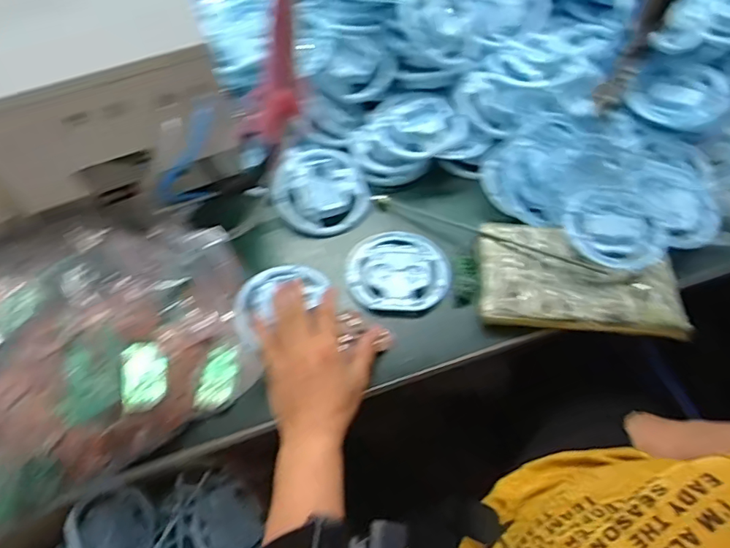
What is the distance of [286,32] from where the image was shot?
36.0cm

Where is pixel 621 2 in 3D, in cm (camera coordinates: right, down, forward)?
(31.6, -33.4, 63.7)

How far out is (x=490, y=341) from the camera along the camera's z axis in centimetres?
54.9

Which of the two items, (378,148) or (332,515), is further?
(378,148)

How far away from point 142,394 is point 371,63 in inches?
17.73

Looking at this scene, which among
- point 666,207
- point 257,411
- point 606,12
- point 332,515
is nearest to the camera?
point 332,515

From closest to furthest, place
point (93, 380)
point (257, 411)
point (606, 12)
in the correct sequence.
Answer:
point (93, 380) < point (257, 411) < point (606, 12)

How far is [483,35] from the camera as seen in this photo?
64.4 centimetres

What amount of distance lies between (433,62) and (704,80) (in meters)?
0.36

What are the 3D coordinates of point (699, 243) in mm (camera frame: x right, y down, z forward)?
(388, -35, 591)

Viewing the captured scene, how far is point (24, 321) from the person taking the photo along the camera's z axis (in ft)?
1.45

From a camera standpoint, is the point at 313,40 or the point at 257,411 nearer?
the point at 257,411

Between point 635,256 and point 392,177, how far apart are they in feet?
0.95

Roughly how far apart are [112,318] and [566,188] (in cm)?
49.7

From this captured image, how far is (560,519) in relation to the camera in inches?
14.29

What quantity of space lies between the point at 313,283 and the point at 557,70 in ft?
1.27

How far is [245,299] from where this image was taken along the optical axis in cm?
54.8

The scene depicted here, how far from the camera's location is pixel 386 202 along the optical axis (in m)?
0.64

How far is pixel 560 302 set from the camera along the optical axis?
53.3 centimetres

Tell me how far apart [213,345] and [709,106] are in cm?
66.0

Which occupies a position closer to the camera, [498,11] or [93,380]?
[93,380]

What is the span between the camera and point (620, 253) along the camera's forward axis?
1.834 ft

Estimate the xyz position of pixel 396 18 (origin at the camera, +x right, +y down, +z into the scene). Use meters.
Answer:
(0.036, -0.292, 0.598)
